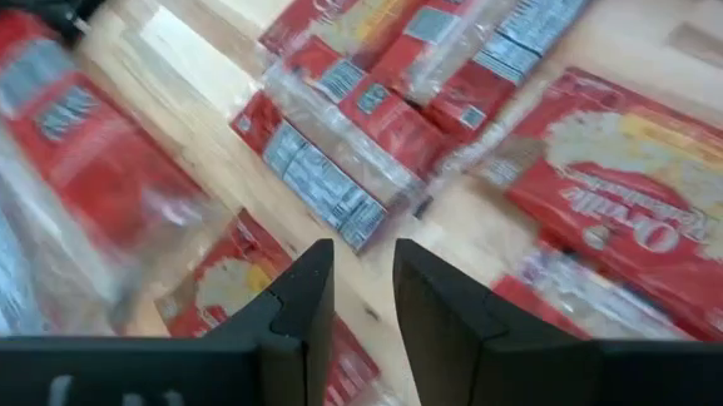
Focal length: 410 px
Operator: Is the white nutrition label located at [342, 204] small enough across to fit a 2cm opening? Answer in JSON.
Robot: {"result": false}
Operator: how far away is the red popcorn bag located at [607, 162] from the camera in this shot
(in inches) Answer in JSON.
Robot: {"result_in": 8.8}
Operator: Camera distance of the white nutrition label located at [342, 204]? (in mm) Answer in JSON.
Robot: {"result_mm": 276}
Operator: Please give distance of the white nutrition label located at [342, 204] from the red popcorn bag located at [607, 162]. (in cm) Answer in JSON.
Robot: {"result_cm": 15.7}
